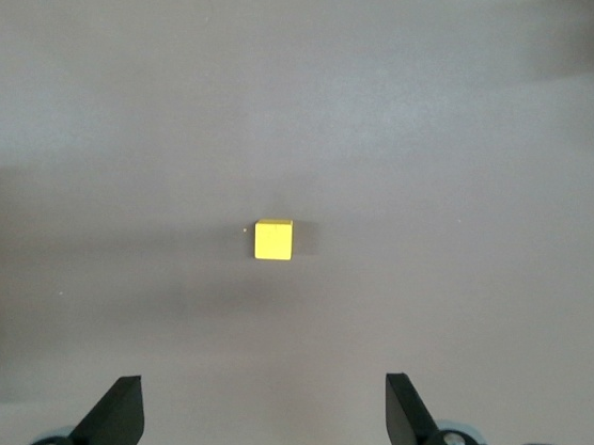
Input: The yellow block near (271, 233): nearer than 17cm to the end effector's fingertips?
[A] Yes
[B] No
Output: B
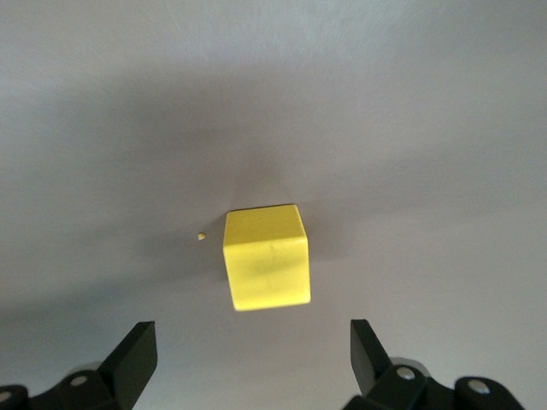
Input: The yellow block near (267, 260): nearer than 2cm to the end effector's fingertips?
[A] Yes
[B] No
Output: B
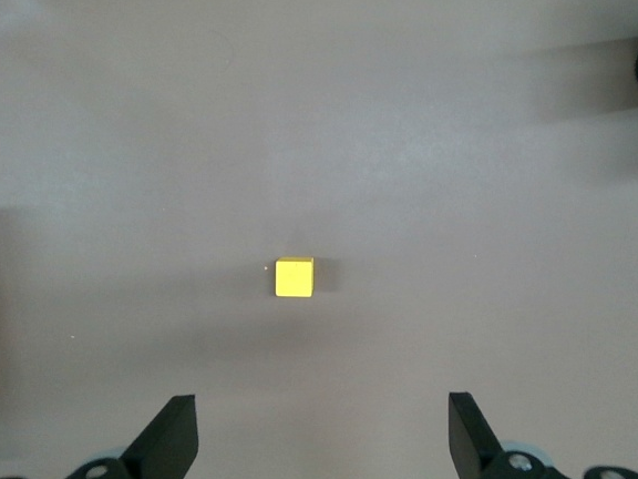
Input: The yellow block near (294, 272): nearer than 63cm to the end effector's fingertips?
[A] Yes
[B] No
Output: A
